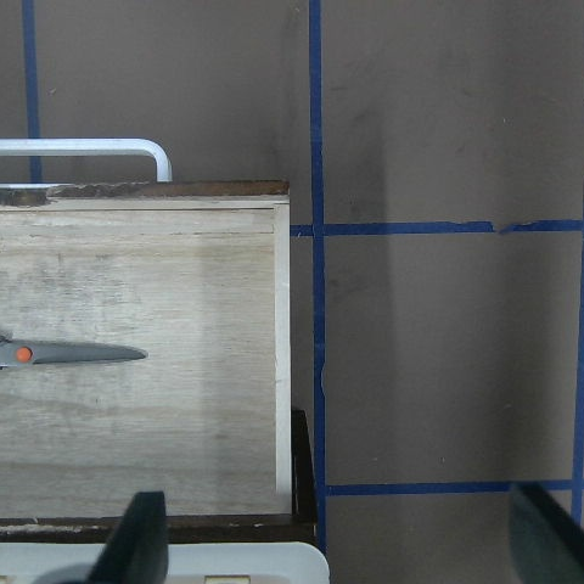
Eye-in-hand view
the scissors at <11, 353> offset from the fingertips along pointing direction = 22.4 centimetres
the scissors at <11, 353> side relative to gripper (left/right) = Left
